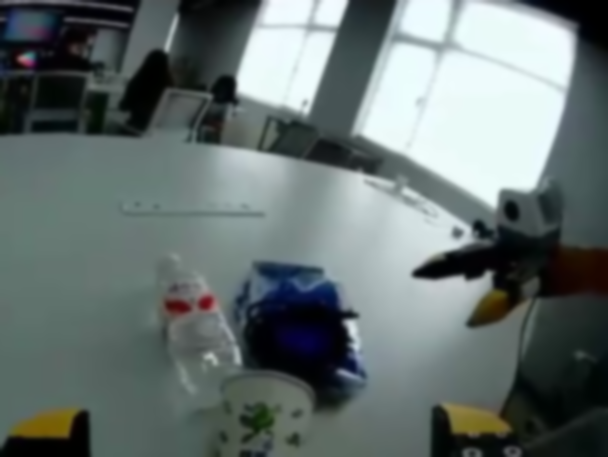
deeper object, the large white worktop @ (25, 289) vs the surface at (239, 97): surface at (239, 97)
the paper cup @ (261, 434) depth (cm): 16.9
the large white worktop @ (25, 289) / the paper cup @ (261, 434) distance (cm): 29.1
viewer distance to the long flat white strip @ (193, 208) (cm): 57.6
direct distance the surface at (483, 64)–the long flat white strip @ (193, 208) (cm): 269.8
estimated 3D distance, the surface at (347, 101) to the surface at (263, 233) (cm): 284.1
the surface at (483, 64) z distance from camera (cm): 213.7
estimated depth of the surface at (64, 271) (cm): 29.6
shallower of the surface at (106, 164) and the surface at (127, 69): surface at (106, 164)
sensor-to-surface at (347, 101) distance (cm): 306.0
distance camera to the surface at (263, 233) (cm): 58.5
